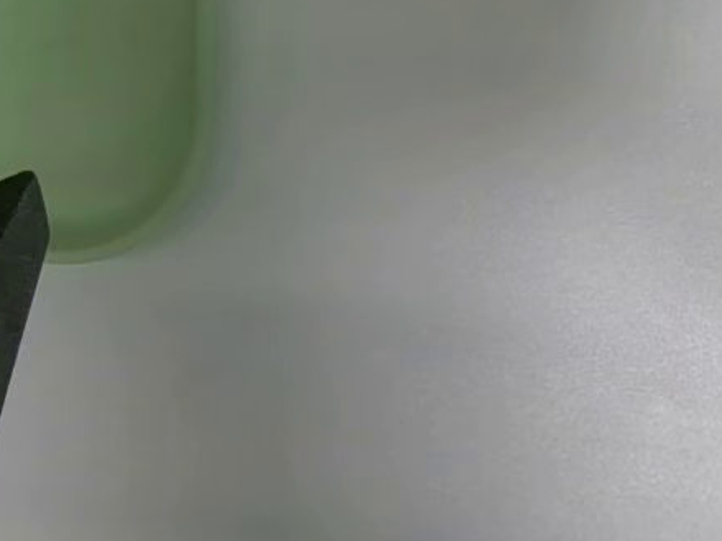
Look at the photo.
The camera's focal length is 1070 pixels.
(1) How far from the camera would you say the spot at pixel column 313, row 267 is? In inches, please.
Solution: 9.4 inches
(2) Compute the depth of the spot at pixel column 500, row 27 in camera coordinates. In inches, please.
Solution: 8.7 inches
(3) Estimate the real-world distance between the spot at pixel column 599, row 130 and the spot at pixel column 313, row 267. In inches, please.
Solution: 2.7 inches
